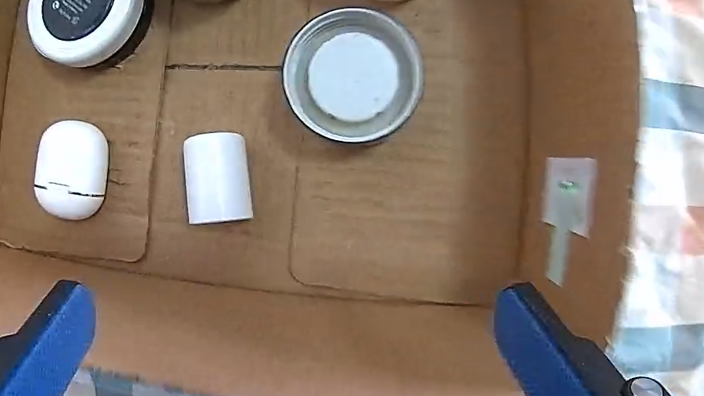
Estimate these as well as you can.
Question: Suppose the wrist-camera picture is spun 180 degrees. Of the black-topped white jar or the white cylinder at <217, 188>, which ends up closer to the image's bottom?
Answer: the black-topped white jar

Question: Dragging the white cylinder at <217, 188> to the left in the image: away from the centre or toward the centre?
Answer: away from the centre

Question: Sliding the metal lid toward the white cylinder at <217, 188>? Push it left or right, as the camera sees it?
Answer: left

Question: Consider two statements: the black-topped white jar is to the right of the metal lid, and the black-topped white jar is to the left of the metal lid. Which statement holds, the first claim or the second claim?
Answer: the second claim

